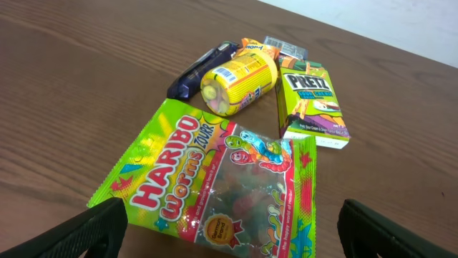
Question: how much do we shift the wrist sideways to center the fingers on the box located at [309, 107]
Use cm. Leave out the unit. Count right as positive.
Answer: +9.6

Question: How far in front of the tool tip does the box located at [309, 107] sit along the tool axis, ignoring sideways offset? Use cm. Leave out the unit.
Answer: 19.6

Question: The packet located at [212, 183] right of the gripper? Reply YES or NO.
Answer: NO.

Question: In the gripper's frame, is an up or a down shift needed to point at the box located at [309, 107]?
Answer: down

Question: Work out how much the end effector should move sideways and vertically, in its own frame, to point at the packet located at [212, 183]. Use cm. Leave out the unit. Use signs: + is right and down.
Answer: -1.6, +6.2

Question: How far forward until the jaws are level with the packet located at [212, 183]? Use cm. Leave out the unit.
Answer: 9.5

